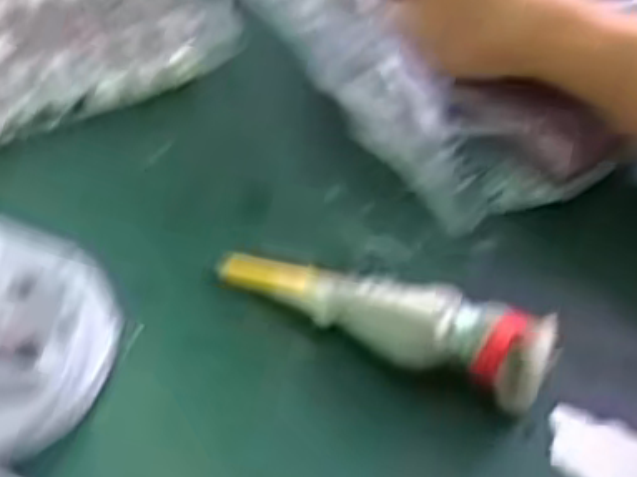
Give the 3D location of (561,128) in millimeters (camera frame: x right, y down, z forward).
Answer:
(119, -54, 515)

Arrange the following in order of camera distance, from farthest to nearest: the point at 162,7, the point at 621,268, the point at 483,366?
1. the point at 162,7
2. the point at 621,268
3. the point at 483,366

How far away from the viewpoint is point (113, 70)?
1.814 feet

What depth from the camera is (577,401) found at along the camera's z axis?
1.523ft

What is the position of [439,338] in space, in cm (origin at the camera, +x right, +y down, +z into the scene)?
(5.1, 4.2, 44.9)

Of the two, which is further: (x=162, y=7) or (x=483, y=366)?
(x=162, y=7)

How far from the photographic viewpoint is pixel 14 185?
515 mm

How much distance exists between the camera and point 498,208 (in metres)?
0.51

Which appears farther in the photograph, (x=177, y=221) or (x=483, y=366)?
(x=177, y=221)

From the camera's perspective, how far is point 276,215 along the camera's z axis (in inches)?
20.49

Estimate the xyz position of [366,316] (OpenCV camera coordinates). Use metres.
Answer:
(0.021, 0.034, 0.461)

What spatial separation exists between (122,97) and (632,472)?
308 mm

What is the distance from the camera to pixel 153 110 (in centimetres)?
53.4

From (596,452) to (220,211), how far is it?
0.21 m

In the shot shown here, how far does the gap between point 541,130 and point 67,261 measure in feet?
0.78

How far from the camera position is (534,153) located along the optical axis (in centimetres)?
51.3

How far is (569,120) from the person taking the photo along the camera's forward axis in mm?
515

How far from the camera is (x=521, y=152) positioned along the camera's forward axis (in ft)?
1.69

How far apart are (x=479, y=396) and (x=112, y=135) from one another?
9.01 inches

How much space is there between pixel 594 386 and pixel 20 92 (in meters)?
0.32

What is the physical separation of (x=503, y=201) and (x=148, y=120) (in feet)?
0.61

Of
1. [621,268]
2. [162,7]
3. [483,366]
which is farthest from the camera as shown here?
[162,7]
